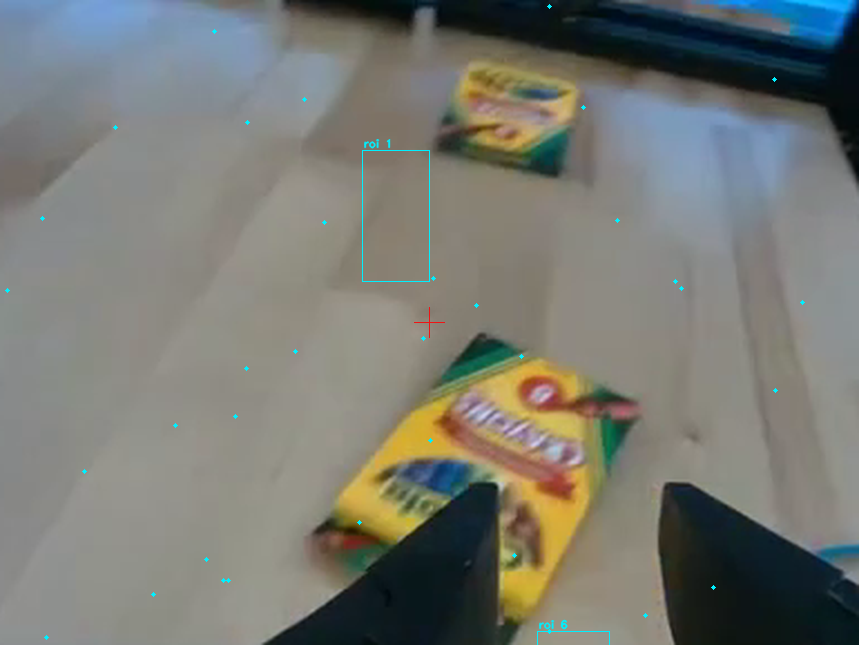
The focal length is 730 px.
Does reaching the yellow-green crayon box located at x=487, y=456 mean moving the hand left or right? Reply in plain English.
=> My answer: left.
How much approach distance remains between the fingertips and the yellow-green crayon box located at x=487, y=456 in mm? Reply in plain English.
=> It's 130 mm.
